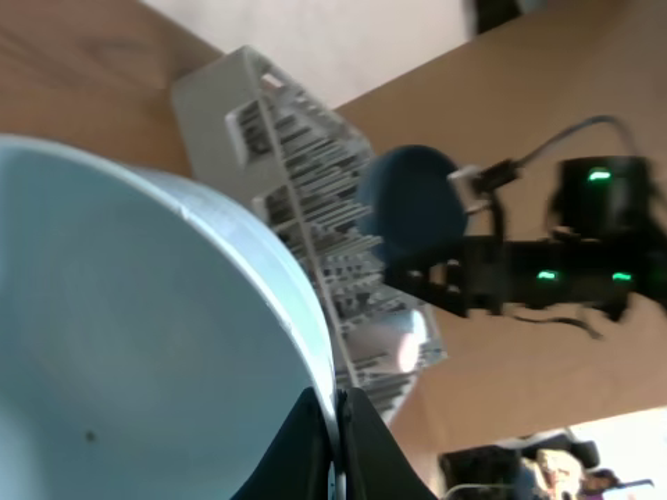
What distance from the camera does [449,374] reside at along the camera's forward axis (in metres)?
1.012

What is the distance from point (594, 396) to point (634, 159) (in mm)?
752

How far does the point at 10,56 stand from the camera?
12.85 inches

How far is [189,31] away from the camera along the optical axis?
59.3 centimetres

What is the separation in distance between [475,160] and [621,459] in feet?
5.662

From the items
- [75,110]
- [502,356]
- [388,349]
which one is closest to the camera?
[75,110]

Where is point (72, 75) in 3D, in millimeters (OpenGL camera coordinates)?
(-221, 148, -378)

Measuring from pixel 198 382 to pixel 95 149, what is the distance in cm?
30.6

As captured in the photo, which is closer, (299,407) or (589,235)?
(299,407)

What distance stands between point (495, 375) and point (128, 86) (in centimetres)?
89.5

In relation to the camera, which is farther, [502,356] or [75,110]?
[502,356]

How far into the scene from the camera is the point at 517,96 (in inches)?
37.05

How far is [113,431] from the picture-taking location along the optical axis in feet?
0.452

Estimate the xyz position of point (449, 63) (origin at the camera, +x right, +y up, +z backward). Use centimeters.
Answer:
(25.1, 40.4, -97.6)

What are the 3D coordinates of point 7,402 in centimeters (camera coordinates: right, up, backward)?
(-9.2, -4.3, -12.5)

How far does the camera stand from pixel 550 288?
38.1cm

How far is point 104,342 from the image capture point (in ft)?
0.450

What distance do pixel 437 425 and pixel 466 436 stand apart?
0.220 ft

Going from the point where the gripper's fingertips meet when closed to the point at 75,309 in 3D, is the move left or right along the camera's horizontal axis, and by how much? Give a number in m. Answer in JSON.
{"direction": "left", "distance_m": 0.075}

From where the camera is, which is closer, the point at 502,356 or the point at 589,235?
the point at 589,235

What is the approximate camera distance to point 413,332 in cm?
66.6

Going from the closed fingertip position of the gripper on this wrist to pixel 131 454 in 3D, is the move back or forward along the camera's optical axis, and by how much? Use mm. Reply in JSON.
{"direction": "forward", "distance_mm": 43}

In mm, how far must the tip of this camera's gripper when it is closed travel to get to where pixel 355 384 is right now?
351

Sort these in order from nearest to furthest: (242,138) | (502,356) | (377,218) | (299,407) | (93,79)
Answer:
1. (299,407)
2. (93,79)
3. (242,138)
4. (377,218)
5. (502,356)

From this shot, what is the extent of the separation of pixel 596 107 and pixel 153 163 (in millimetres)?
868

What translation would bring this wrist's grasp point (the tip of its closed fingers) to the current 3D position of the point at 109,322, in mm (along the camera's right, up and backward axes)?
(-66, 12, -41)

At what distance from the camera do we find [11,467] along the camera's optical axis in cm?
12.3
